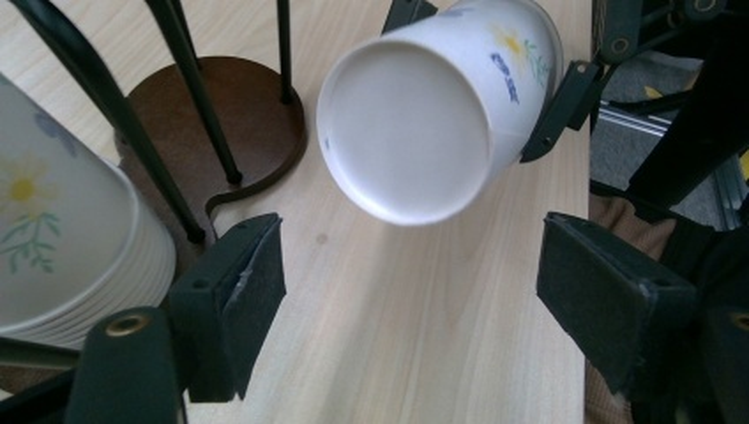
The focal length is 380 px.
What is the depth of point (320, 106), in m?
0.11
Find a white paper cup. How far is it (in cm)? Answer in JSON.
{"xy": [435, 96], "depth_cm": 9.9}
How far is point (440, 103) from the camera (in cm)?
9.9
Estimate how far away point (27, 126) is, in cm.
9.9
